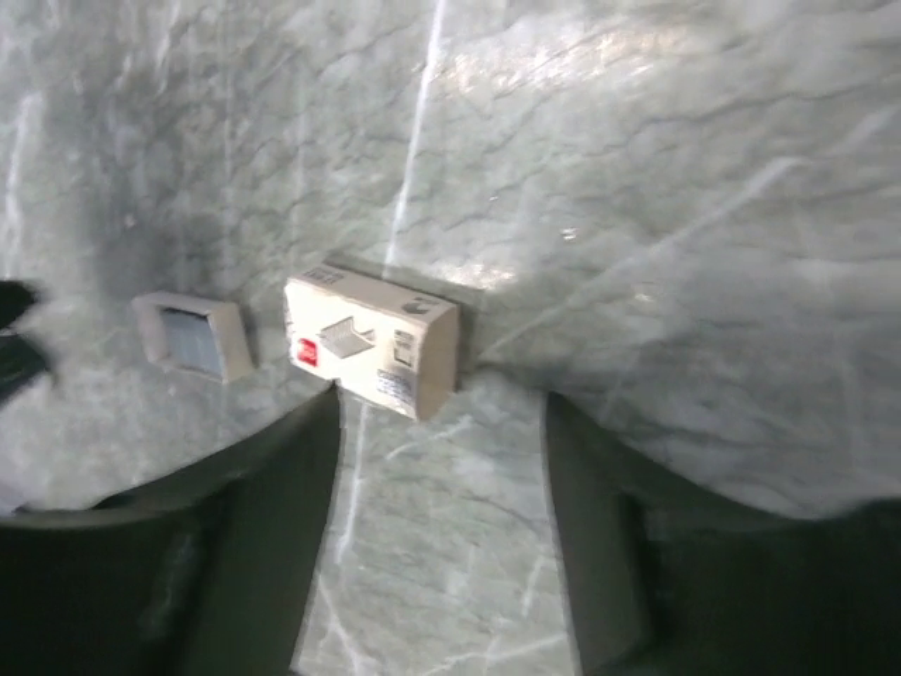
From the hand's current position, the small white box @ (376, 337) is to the left.
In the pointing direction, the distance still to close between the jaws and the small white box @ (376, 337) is 2 cm.
